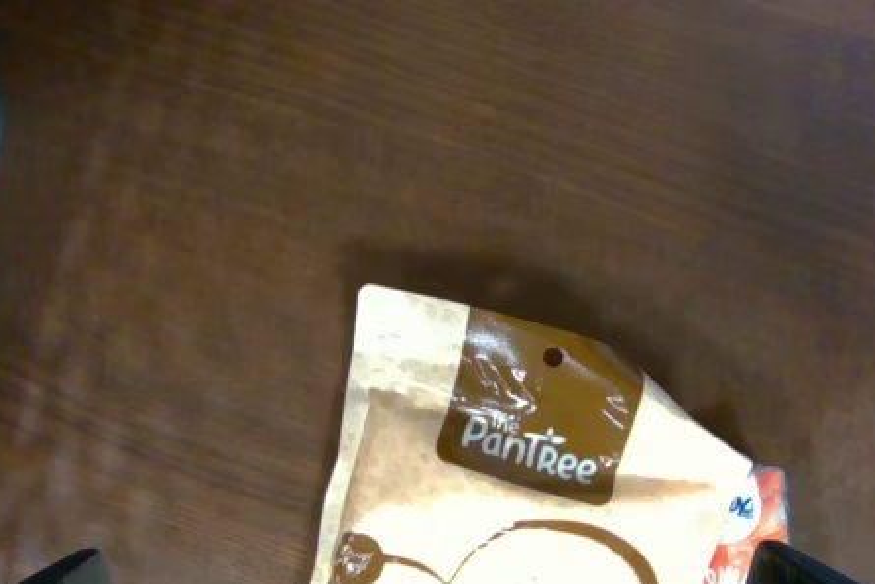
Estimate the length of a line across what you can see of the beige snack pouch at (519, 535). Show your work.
Physical size ~ 15.1 cm
Edge pixels: (326, 496), (702, 572)
Size in the image = sqrt((702 - 326)**2 + (572 - 496)**2) = 384 px
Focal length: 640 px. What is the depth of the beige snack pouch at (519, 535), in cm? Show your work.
Depth = focal length * physical size / size in the image = 640 * 15.1 / 384 = 25.2 cm
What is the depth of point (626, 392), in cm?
23.6
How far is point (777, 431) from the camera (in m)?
0.268
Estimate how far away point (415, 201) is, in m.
0.275
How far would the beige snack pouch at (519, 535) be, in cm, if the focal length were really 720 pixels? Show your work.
Depth = focal length * physical size / size in the image = 720 * 15.1 / 384 = 28.3 cm
